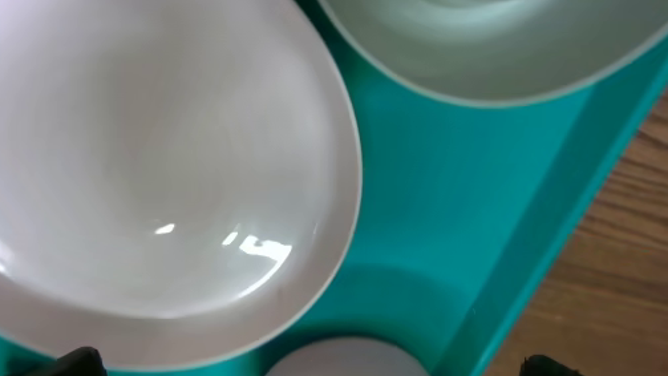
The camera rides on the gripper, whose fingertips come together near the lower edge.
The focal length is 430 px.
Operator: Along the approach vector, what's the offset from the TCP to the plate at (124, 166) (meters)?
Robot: 0.095 m
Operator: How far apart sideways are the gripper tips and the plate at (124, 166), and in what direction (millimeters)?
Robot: Left: 76 mm
